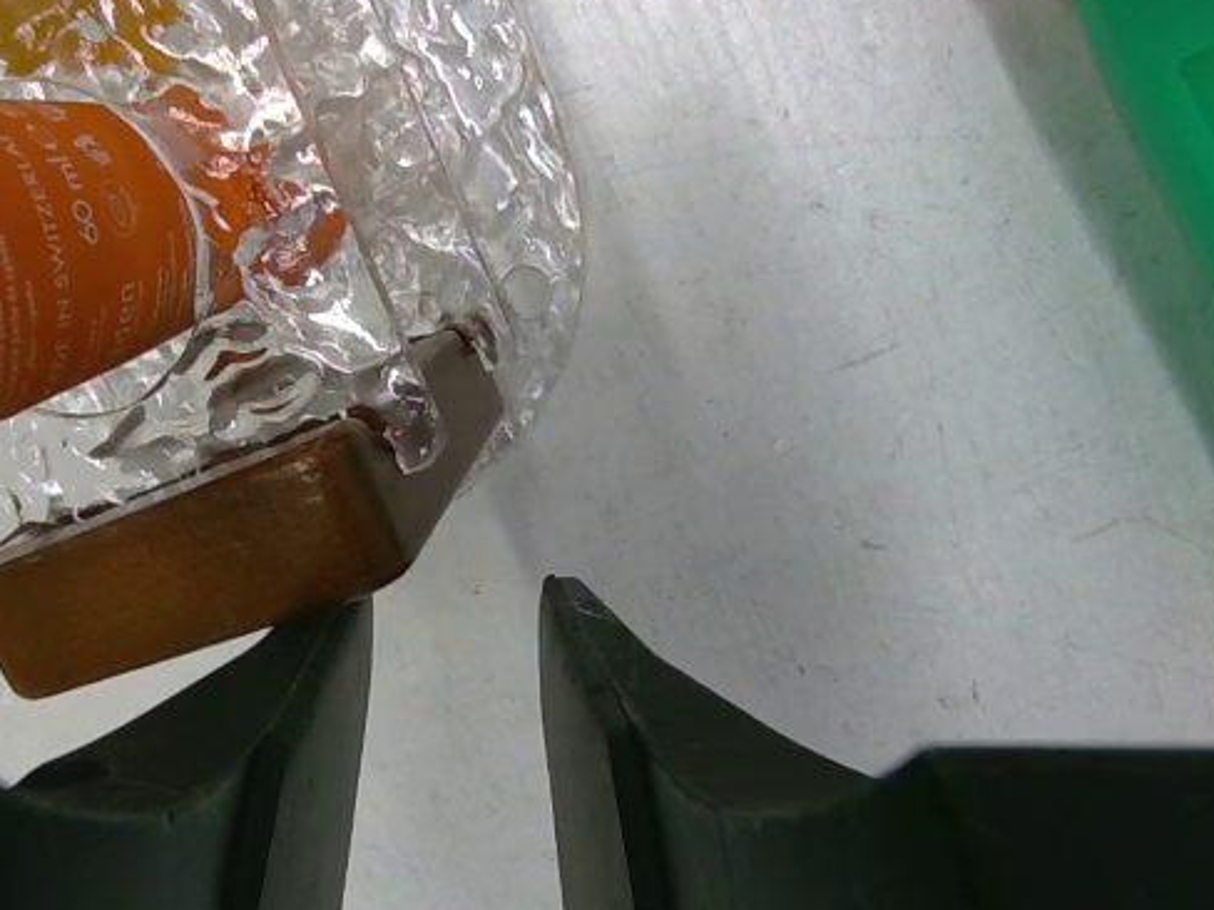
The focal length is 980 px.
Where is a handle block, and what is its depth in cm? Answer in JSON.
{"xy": [177, 568], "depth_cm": 11.2}
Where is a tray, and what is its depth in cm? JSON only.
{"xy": [128, 418], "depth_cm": 11.8}
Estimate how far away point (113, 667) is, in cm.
11.8
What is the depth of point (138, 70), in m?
0.12
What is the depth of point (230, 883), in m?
0.06
